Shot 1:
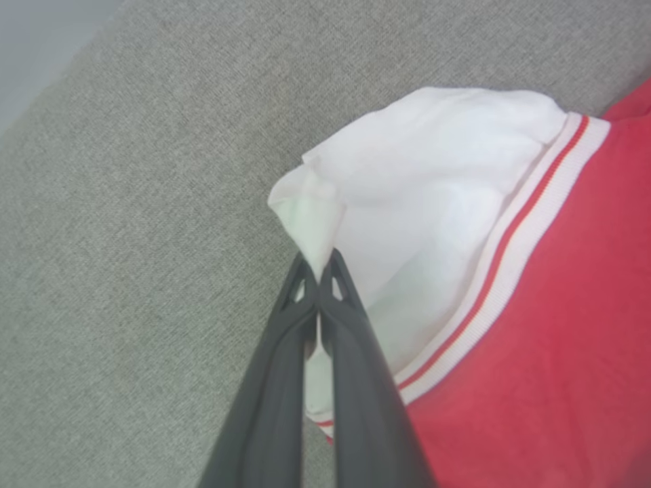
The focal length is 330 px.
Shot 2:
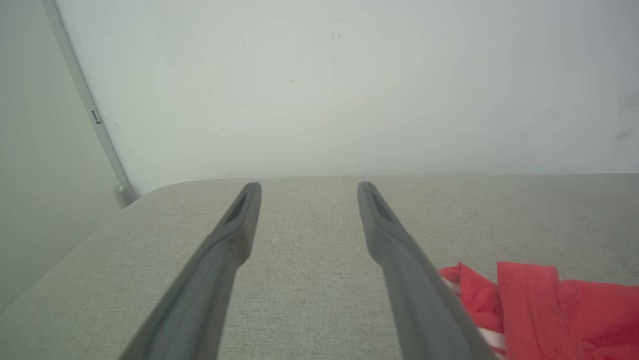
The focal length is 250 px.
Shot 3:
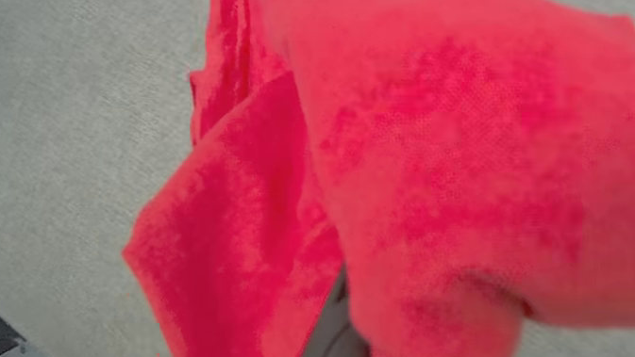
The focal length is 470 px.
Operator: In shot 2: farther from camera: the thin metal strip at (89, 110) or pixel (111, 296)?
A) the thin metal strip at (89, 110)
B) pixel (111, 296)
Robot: A
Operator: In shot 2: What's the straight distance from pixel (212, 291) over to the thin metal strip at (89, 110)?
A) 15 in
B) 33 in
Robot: B
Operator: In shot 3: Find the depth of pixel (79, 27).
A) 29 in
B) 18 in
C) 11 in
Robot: C
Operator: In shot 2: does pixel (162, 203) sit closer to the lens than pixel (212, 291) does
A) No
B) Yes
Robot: A
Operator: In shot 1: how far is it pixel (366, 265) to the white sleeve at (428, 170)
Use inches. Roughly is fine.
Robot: 2 in
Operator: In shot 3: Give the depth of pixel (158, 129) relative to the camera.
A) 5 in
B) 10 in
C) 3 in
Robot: B
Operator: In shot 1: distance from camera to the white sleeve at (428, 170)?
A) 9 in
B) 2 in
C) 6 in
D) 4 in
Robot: C
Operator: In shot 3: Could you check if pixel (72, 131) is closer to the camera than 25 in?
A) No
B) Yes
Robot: B
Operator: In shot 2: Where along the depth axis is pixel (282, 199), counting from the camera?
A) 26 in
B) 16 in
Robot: B
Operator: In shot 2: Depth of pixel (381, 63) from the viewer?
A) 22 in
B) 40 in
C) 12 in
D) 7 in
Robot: A
